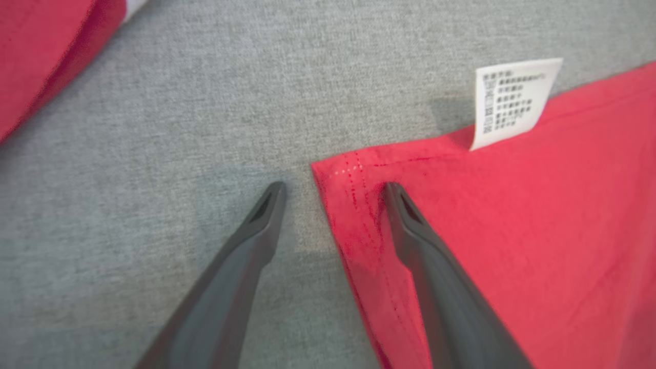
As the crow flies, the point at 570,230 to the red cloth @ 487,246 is 1.8 inches.
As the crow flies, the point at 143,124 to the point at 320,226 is 2.7 inches.
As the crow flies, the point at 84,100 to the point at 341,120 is 3.4 inches.
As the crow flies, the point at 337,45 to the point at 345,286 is 3.6 inches.
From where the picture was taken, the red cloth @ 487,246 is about 4.0 inches away.
